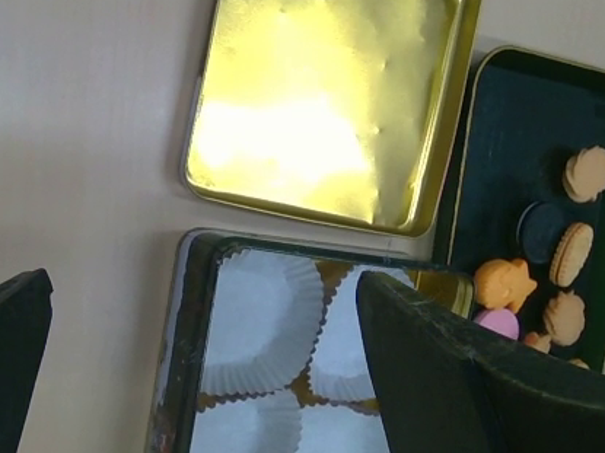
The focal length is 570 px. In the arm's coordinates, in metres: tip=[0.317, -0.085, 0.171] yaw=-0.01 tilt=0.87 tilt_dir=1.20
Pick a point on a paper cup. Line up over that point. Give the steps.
Paper cup: pixel (245, 440)
Where the gripper would land: (95, 226)
Gap right in the picture ≈ 0.081 m
Gap up in the picture ≈ -0.127 m
Picture right, in the arm's axes = (cos(yaw), sin(yaw)) = (cos(-0.01), sin(-0.01)) = (1.000, -0.010)
Picture up, in the arm's axes = (-sin(yaw), cos(yaw)) = (0.010, 1.000)
Move = gap right × picture right + gap up × picture up = 0.081 × (1.000, -0.010) + (-0.127) × (0.010, 1.000) = (0.080, -0.128) m
Goal = tip + move = (0.317, -0.085) + (0.080, -0.128) = (0.397, -0.213) m
Distance to move = √(0.080² + (-0.128)²) = 0.151 m
Lined up before the move (within 0.02 m)? 0.151 ≥ 0.02, so no
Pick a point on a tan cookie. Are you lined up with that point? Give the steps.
Tan cookie: pixel (573, 251)
Where the gripper would land: (95, 226)
Gap right in the picture ≈ 0.335 m
Gap up in the picture ≈ -0.031 m
Picture right, in the arm's axes = (cos(yaw), sin(yaw)) = (cos(-0.01), sin(-0.01)) = (1.000, -0.010)
Picture up, in the arm's axes = (-sin(yaw), cos(yaw)) = (0.010, 1.000)
Move = gap right × picture right + gap up × picture up = 0.335 × (1.000, -0.010) + (-0.031) × (0.010, 1.000) = (0.335, -0.034) m
Goal = tip + move = (0.317, -0.085) + (0.335, -0.034) = (0.652, -0.119) m
Distance to move = √(0.335² + (-0.034)²) = 0.337 m
Lined up (within 0.02 m)? 0.337 ≥ 0.02, so no
